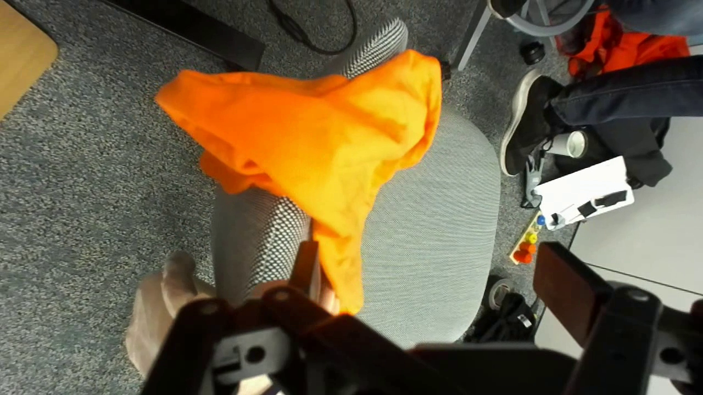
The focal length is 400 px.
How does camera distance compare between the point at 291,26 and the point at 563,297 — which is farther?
the point at 291,26

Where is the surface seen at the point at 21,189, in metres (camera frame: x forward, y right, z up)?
(0.807, -0.663, 0.022)

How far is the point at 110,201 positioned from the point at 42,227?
13.3 centimetres

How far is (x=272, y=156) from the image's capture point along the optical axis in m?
0.174

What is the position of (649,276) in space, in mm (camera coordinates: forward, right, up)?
(1329, 976, -252)

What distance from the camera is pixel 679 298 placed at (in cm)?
124.3

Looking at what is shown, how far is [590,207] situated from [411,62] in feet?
4.811

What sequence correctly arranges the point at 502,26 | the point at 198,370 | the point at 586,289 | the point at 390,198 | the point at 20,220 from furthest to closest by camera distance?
the point at 502,26 > the point at 20,220 > the point at 390,198 > the point at 586,289 > the point at 198,370

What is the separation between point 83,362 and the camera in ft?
2.982

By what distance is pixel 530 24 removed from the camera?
99.1 centimetres

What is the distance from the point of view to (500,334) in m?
1.262

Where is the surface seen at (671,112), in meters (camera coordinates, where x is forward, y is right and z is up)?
(0.873, 0.689, 0.190)

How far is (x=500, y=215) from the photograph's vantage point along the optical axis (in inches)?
51.36

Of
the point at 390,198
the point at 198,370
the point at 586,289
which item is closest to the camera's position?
the point at 198,370

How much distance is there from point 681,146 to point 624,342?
1692 mm

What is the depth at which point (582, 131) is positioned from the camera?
139.7cm

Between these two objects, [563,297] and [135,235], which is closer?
[563,297]

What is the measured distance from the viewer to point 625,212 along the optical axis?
145.5 cm

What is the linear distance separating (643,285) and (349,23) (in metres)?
1.254

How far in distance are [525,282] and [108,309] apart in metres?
1.250

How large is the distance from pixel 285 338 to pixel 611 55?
153.5cm

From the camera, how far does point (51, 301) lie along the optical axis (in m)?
0.861

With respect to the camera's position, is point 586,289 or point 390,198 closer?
point 586,289
